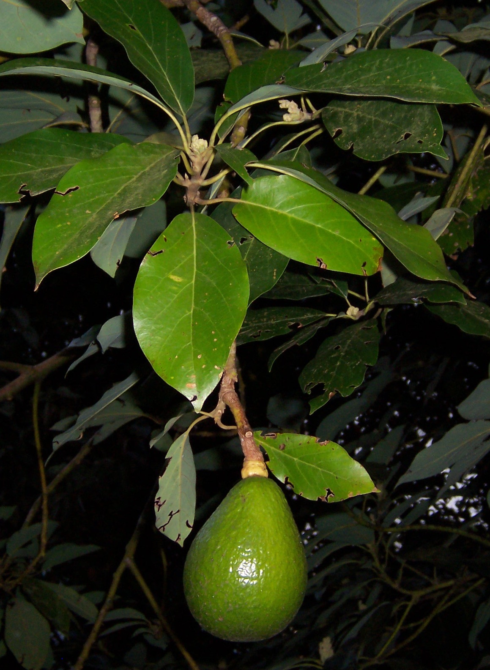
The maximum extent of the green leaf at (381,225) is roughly 16.2 cm.
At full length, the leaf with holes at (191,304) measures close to 12.3 cm.
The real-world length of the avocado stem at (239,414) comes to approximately 8.5 cm.
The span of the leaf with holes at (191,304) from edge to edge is 7.1 cm.
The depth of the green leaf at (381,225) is 53.3 cm.
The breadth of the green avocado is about 7.8 cm.
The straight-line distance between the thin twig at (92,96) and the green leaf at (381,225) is 34.4 cm.
